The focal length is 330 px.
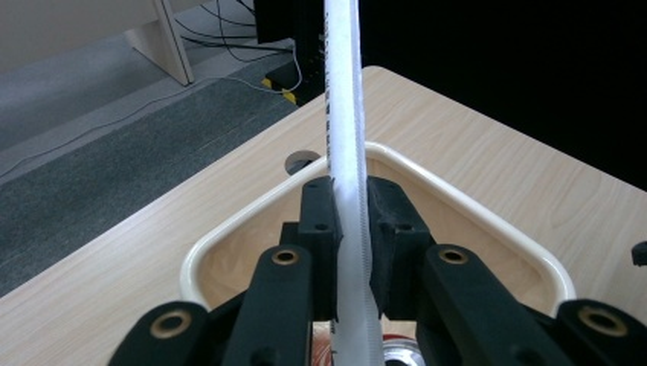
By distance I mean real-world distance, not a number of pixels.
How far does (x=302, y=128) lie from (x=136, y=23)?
1.31 m

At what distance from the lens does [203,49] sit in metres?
1.87

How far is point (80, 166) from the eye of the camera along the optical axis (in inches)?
50.90

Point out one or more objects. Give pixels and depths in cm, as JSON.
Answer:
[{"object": "white stick", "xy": [347, 138], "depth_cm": 9.6}]

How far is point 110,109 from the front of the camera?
1.53 metres

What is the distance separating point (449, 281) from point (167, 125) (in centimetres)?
158.5

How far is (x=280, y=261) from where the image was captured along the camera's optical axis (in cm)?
6.9

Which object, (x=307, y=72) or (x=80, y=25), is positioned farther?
(x=307, y=72)

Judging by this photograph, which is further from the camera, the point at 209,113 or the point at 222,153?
the point at 209,113

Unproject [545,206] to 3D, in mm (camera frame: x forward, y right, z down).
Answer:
(381, 257, 27)

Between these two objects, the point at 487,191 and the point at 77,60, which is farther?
the point at 77,60

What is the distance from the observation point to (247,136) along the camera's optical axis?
141.2 cm

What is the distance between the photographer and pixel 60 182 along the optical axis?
124.2cm

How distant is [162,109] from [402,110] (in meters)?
1.37

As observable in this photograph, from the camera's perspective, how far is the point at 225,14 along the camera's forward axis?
2.12 m

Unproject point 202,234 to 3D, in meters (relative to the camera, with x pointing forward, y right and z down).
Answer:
(0.354, -0.130, 0.054)

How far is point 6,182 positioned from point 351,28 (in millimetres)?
1644

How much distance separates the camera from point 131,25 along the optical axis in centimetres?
135.6
